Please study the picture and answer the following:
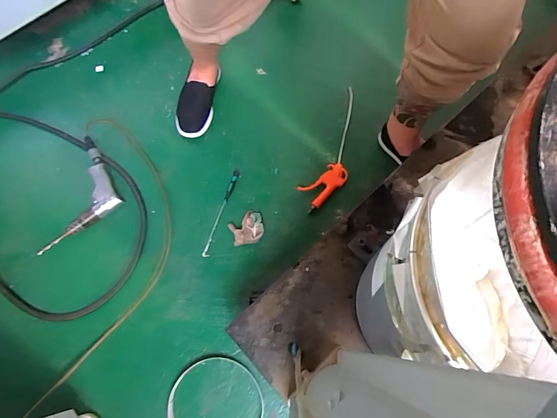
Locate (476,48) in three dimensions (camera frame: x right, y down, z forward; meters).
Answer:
(0.282, -0.228, 0.514)

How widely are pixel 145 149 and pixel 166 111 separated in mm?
133

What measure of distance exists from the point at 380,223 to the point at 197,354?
51.2cm

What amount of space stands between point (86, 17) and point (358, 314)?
1302mm

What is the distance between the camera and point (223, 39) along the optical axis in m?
0.722

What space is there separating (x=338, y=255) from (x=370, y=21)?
0.810m

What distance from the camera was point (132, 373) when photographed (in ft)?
2.692

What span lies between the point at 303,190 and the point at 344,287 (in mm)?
318

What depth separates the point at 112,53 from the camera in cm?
114.2

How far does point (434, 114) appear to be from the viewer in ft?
2.609

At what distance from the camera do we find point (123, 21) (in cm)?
118.9

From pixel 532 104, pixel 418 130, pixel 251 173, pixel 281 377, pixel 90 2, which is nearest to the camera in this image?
pixel 532 104

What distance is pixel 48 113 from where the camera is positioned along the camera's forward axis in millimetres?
1065

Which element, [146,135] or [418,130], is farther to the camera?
[146,135]

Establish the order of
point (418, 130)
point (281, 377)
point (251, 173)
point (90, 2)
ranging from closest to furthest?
point (281, 377) < point (418, 130) < point (251, 173) < point (90, 2)

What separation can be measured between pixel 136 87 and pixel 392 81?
768 mm

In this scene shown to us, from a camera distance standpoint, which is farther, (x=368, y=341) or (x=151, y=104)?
(x=151, y=104)

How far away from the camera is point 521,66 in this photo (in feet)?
2.749

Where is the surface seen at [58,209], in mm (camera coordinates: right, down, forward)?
(-707, 0, 1148)

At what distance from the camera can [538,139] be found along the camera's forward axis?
18.0cm

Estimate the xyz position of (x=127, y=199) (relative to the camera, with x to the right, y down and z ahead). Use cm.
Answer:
(-41.0, -2.5, 97.2)

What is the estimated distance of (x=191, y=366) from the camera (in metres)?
0.813

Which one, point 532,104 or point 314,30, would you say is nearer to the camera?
point 532,104
